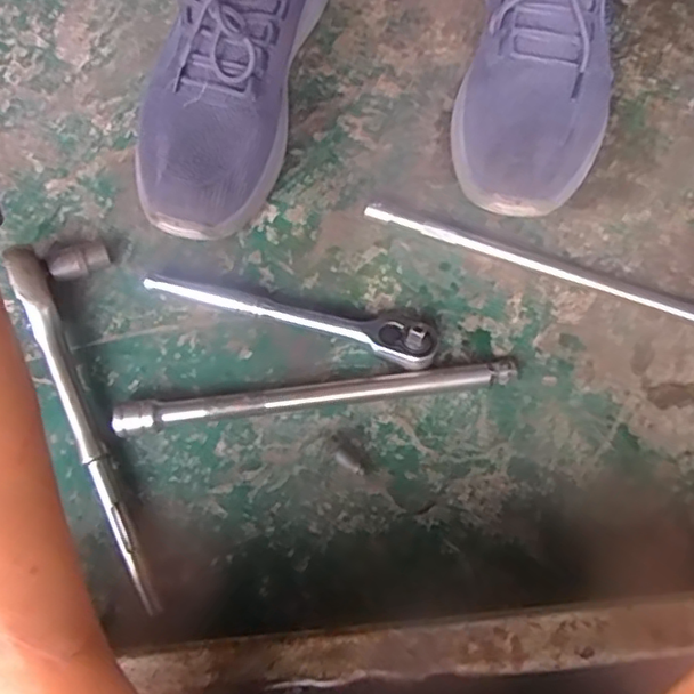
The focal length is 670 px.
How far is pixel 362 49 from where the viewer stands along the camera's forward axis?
1.661ft

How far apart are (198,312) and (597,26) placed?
0.33m

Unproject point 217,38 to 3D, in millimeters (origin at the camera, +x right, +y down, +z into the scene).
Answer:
(-81, -193, 413)

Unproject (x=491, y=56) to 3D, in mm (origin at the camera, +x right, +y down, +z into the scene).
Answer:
(96, -193, 444)

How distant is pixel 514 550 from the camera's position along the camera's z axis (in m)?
0.41

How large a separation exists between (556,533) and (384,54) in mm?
360

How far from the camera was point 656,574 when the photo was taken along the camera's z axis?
1.324 feet

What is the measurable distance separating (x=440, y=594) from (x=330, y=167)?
0.29 meters

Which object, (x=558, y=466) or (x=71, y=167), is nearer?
(x=558, y=466)

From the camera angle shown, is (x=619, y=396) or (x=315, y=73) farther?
(x=315, y=73)

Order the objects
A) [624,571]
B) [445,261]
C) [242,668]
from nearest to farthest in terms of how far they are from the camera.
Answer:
[242,668]
[624,571]
[445,261]

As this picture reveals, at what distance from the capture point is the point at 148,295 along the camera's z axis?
45.1 centimetres

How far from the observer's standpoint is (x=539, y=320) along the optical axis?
448mm

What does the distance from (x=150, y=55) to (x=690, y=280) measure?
422 millimetres

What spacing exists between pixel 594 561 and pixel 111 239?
372 millimetres

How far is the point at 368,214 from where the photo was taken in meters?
0.45

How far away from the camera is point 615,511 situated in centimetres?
41.6

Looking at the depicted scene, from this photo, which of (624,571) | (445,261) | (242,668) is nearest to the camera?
(242,668)

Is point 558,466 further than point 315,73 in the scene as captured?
No

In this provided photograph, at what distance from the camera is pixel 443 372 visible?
435 millimetres

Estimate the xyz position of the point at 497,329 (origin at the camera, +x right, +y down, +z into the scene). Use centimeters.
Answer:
(9.9, -1.2, 44.6)

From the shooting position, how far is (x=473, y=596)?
399 millimetres

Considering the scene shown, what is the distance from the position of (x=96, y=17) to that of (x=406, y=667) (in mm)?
500
